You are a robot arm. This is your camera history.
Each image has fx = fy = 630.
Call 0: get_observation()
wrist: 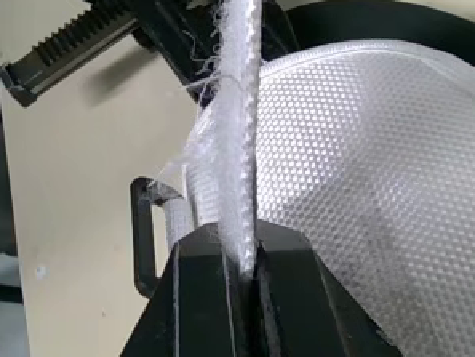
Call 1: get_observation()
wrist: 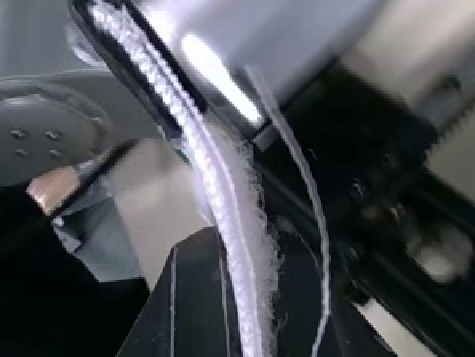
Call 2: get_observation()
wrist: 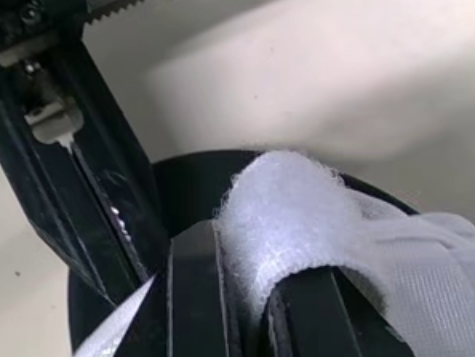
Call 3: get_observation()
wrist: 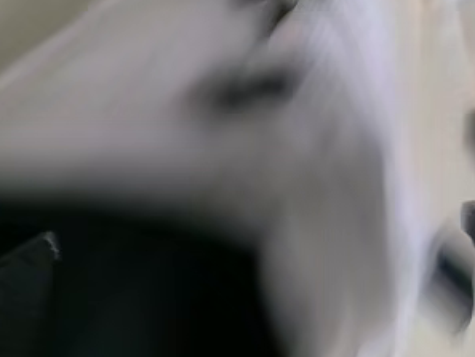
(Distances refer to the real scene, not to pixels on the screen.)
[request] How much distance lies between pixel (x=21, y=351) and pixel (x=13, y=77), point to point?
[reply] About 6.5 cm.
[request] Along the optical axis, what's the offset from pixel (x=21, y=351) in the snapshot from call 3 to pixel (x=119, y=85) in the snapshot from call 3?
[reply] About 5.2 cm.
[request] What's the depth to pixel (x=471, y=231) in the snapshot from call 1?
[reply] About 14.4 cm.
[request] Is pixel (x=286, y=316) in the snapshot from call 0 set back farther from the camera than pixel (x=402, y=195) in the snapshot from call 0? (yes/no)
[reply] No.
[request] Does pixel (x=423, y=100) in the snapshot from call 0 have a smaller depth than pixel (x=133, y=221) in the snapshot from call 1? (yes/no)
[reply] Yes.
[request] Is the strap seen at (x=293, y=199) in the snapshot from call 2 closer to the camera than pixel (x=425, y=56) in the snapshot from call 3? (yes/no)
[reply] Yes.
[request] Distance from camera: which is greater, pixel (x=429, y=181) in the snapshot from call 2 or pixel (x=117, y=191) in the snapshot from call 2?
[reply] Pixel (x=429, y=181) in the snapshot from call 2.
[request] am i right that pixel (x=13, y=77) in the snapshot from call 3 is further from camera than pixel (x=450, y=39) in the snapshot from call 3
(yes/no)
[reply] No.
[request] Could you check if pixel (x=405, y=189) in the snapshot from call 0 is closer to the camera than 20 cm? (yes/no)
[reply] Yes.
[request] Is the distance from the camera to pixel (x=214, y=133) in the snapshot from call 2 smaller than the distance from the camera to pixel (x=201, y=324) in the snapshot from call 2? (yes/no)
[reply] No.
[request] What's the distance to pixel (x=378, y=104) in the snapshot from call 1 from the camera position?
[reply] About 15.0 cm.
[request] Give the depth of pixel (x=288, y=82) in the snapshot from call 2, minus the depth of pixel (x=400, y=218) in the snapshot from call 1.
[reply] 4.2 cm.
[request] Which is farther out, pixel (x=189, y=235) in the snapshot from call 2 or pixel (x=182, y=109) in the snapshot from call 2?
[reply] Pixel (x=182, y=109) in the snapshot from call 2.
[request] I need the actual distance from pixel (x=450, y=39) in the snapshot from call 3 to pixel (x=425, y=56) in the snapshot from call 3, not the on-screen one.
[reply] About 4.6 cm.
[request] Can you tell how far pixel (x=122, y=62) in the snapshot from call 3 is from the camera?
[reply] About 14.3 cm.
